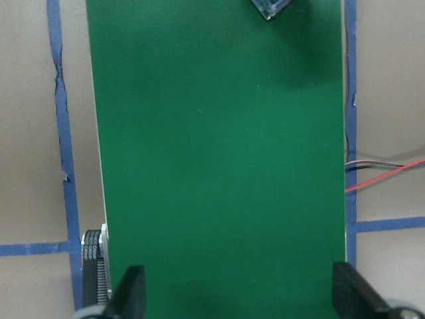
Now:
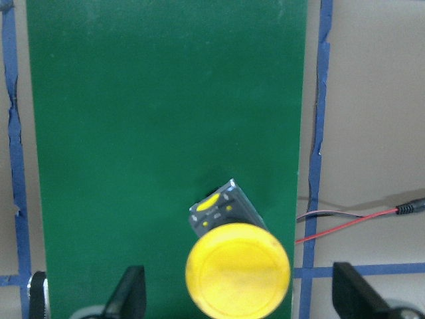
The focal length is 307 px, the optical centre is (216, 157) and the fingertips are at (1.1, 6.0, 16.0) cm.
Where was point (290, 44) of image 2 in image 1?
out of view
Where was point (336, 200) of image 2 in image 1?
[375, 151]
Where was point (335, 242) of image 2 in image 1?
[376, 194]
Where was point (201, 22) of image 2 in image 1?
out of view
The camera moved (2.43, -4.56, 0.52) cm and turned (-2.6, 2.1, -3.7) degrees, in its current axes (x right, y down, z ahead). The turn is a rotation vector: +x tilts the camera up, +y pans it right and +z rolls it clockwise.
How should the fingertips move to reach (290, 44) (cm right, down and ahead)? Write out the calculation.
Same point in image 1: out of view, so can't triangulate
Depth by eye: about 17.1 cm
Right of the camera = (x - centre x) * depth / focal length = (290 - 216) * 17.1 / 307 = 4.1 cm
Down from the camera = (y - centre y) * depth / focal length = (44 - 157) * 17.1 / 307 = -6.3 cm
Offset = (right, down, depth) - fingertips = (4.1, -6.3, 17.1) - (1.1, 6.0, 16.0) = (3.0, -12.3, 1.1) cm
Between the fingers? no
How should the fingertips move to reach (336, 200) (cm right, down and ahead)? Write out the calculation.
Same point in image 1: (375, 151)
Lens distortion: small
With the camera's turn undone = (375, 151) rotated by (2.6, -2.1, 3.7) degrees = (362, 147)
Parallax in y = 147 - 200 = -53 px
Pixels from centre = 147 - 157 = -10 px
Depth = (focal length * move down - pixels from centre * move ahead) / parallax = (307 * (-4.56) - (-10) * 0.52) / (-53) = (-1399.92 - (-5.2)) / (-53) = -1394.72 / (-53) = 26.3 cm
Right of the camera = (x - centre x) * depth / focal length = (336 - 216) * 26.3 / 307 = 10.3 cm
Down from the camera = (y - centre y) * depth / focal length = (200 - 157) * 26.3 / 307 = 3.7 cm
Offset = (right, down, depth) - fingertips = (10.3, 3.7, 26.3) - (1.1, 6.0, 16.0) = (9.2, -2.3, 10.3) cm
Between the fingers? no
